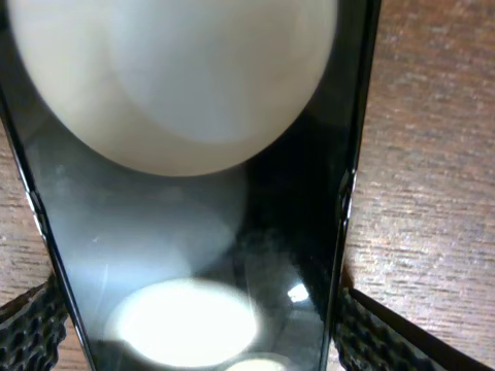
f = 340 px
Relative to the jaws and in their own frame, the phone at (197, 256) is 0.1 centimeters left, 1.7 centimeters up and 0.0 centimeters forward.
